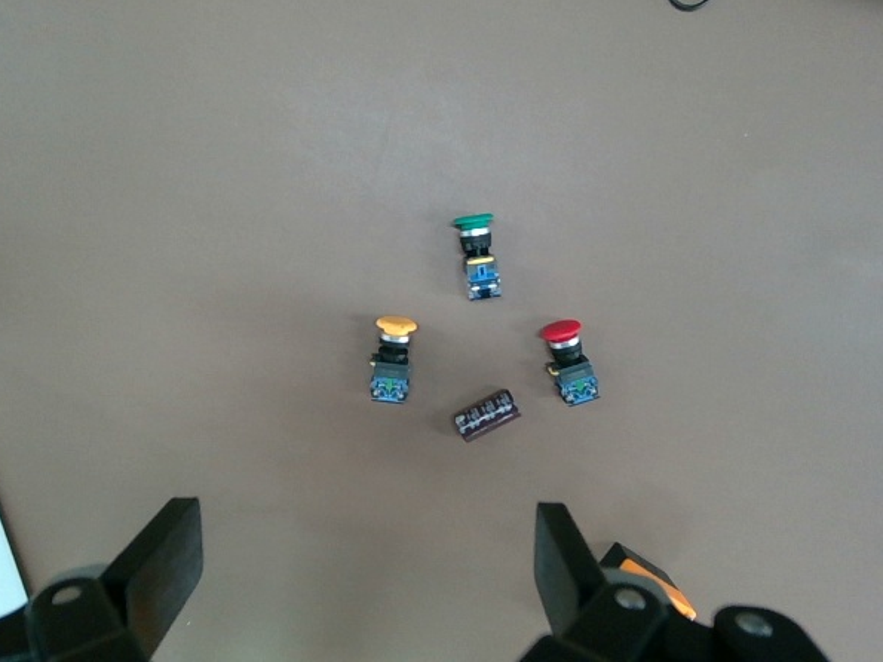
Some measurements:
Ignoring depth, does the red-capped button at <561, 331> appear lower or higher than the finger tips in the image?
higher
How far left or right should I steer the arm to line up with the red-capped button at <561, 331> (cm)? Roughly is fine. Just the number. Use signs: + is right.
16
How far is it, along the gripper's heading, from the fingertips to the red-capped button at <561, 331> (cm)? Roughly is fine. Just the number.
39
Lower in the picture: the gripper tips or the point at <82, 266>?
the gripper tips
